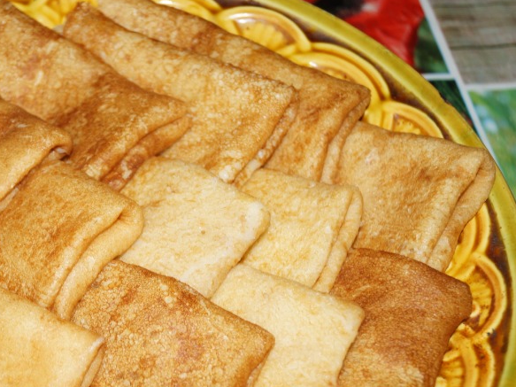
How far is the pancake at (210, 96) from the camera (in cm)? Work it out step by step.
Edges: (62, 31), (281, 120)
True size ≈ 10.5 cm
Size in the image = √((281 − 62)² + (120 − 31)²) = 236 px
Focal length ≈ 1110 px
Depth = focal length × true size / size in the image = 1110 × 10.5 / 236 = 49.4 cm
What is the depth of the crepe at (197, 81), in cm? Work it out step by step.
Edges: (62, 33), (280, 121)
True size ≈ 10.5 cm
Size in the image = √((280 − 62)² + (121 − 33)²) = 235 px
Depth = focal length × true size / size in the image = 1110 × 10.5 / 235 = 49.6 cm
